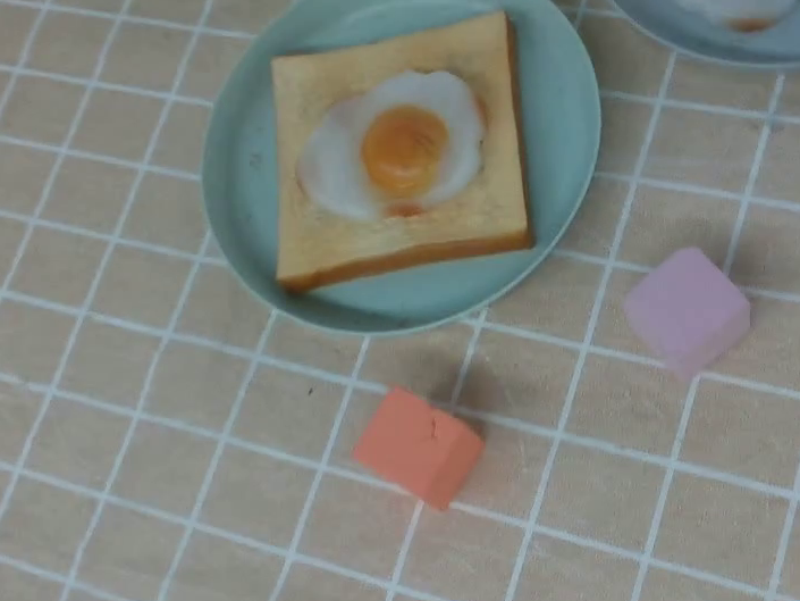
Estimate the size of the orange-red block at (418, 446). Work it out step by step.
Real size: about 4.5 cm
Opposite edges: (371, 420), (467, 475)
Size in the image = sqrt((467 - 371)^2 + (475 - 420)^2) = 111 px
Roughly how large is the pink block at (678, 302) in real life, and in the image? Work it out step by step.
Real size: about 4.3 cm
Opposite edges: (651, 273), (725, 352)
Size in the image = sqrt((725 - 651)^2 + (352 - 273)^2) = 108 px
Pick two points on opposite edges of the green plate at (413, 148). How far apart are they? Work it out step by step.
Real size: about 18.2 cm
Opposite edges: (205, 148), (597, 148)
Size in the image = 597 - 205 = 392 px
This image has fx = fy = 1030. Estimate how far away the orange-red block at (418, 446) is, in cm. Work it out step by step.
Depth = focal length * real size / size in the image = 1030 * 4.5 / 111 = 41.8 cm
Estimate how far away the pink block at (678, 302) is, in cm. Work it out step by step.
Depth = focal length * real size / size in the image = 1030 * 4.3 / 108 = 41.0 cm
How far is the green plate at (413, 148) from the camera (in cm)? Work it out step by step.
Depth = focal length * real size / size in the image = 1030 * 18.2 / 392 = 47.8 cm
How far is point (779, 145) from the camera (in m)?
0.440
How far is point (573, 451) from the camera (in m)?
0.422
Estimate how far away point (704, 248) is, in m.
0.435
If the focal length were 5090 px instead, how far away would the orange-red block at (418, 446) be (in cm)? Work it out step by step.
Depth = focal length * real size / size in the image = 5090 * 4.5 / 111 = 206.4 cm
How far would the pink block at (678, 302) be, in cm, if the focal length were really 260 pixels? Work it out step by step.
Depth = focal length * real size / size in the image = 260 * 4.3 / 108 = 10.4 cm
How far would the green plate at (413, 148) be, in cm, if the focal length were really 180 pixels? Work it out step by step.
Depth = focal length * real size / size in the image = 180 * 18.2 / 392 = 8.4 cm
